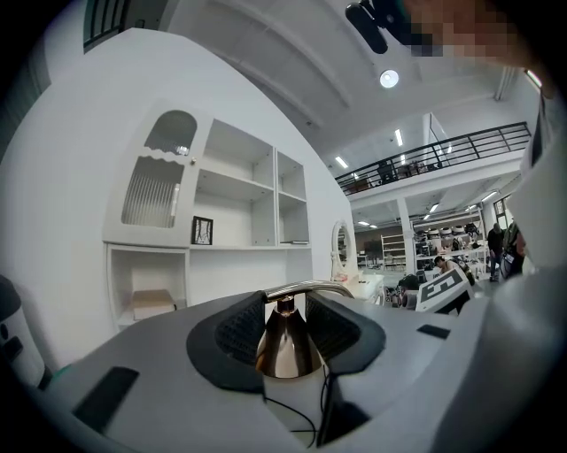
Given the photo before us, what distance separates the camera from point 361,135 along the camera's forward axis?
13.544 ft

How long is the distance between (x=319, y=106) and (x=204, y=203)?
5259 mm

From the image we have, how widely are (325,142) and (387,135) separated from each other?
2.549 m

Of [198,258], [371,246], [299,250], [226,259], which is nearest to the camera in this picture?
[198,258]

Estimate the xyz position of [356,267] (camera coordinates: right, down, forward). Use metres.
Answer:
(1.210, 0.698, 2.015)

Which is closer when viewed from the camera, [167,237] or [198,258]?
[167,237]

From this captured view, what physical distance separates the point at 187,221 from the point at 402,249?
7.059 meters

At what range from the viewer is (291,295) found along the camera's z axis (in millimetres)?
107

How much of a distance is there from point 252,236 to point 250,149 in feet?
1.850

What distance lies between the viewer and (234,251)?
75.5 centimetres

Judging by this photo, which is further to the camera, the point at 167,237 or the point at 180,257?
the point at 180,257

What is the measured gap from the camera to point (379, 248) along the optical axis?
5.508 metres

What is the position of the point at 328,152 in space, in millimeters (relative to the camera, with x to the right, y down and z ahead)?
(1791, -2976, 4864)

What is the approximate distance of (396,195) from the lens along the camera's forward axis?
294.4cm

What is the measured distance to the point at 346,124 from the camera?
3969 mm

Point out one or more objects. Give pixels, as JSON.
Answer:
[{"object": "gold cone", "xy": [286, 342]}, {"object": "thin black cord", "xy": [313, 430]}]

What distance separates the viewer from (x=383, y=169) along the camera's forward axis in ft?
11.630

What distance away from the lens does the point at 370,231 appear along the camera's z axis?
5.920 metres
